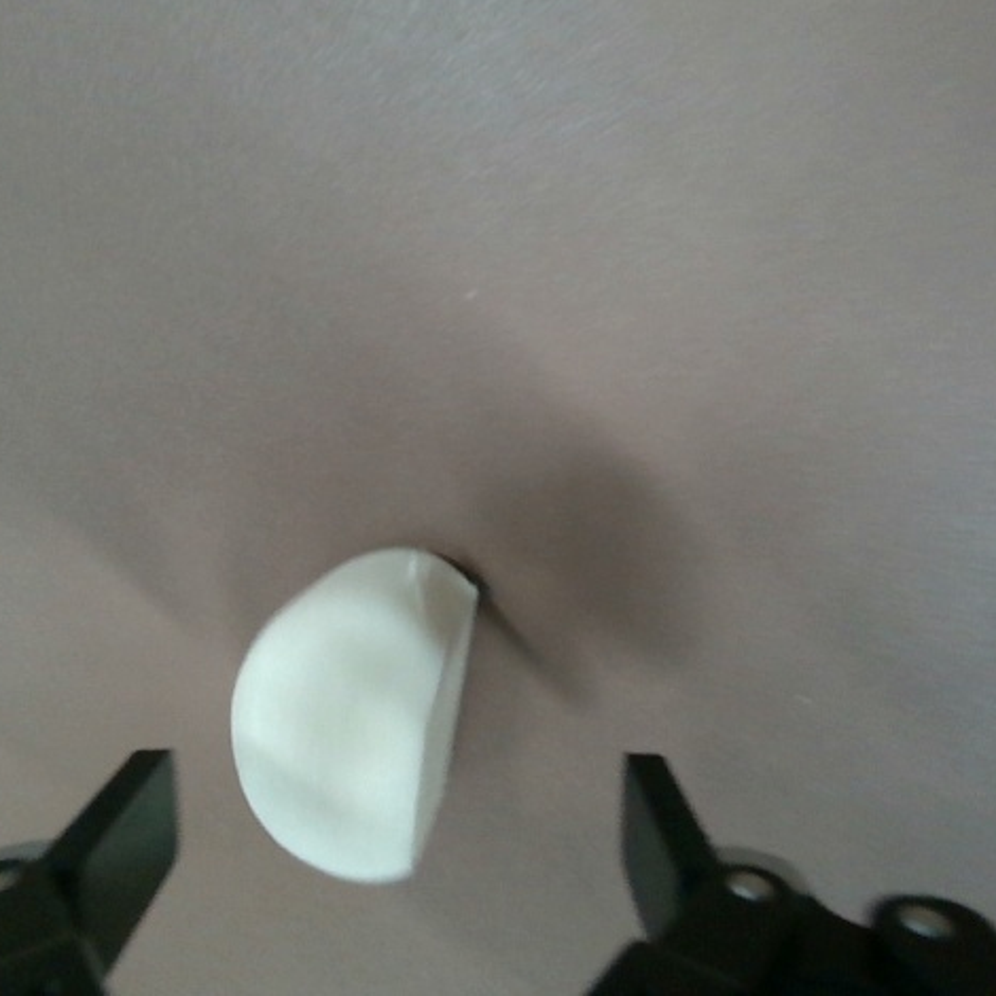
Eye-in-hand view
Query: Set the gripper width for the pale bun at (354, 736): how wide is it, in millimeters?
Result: 47 mm
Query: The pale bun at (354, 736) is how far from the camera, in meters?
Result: 0.159 m
